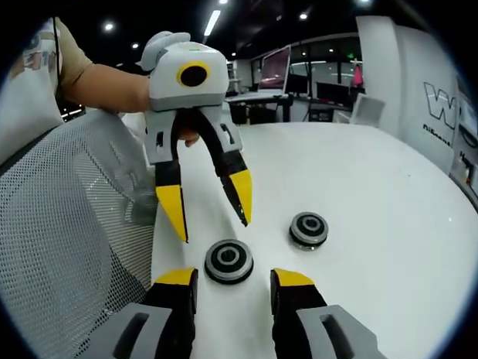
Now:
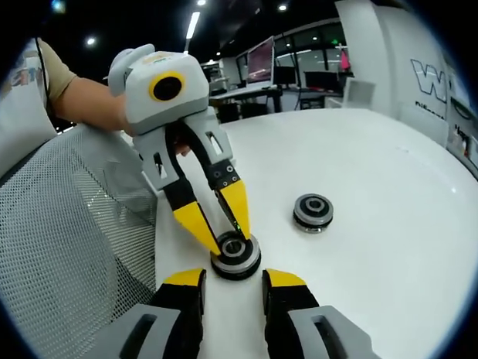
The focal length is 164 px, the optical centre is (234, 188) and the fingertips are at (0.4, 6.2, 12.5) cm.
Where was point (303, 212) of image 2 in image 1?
[299, 229]
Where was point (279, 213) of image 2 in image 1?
[276, 227]
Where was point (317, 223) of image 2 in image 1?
[311, 241]
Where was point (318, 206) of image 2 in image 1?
[314, 226]
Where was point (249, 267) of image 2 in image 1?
[241, 275]
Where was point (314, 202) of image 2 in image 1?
[311, 221]
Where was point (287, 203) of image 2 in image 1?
[285, 218]
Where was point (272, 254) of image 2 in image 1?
[265, 265]
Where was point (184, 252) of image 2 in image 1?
[182, 255]
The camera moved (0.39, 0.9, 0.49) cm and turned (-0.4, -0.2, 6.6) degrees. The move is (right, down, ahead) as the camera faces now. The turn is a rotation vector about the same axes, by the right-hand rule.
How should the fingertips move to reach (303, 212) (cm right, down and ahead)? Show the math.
In image 1: (299, 229)
Lens distortion: small
Corrected for the turn = (299, 229) rotated by (0.4, 0.2, -6.6) degrees = (304, 220)
Shift in y = 220 − 212 = 8 px, too small to triangulate
Depth ≈ 14.6 cm
Right of the camera ≈ 6.7 cm
Down from the camera ≈ 2.3 cm
Offset = (right, down, depth) − fingertips = (6.7, 2.3, 14.6) − (0.4, 6.2, 12.5) = (6.3, -3.9, 2.1) cm
Between the fingers? no
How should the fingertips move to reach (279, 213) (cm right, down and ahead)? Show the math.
In image 1: (276, 227)
Lens distortion: small
Corrected for the turn = (276, 227) rotated by (0.4, 0.2, -6.6) degrees = (281, 221)
Shift in y = 221 − 213 = 8 px, too small to triangulate
Depth ≈ 17.5 cm
Right of the camera ≈ 5.1 cm
Down from the camera ≈ 2.8 cm
Offset = (right, down, depth) − fingertips = (5.1, 2.8, 17.5) − (0.4, 6.2, 12.5) = (4.7, -3.4, 5.0) cm
Between the fingers? no
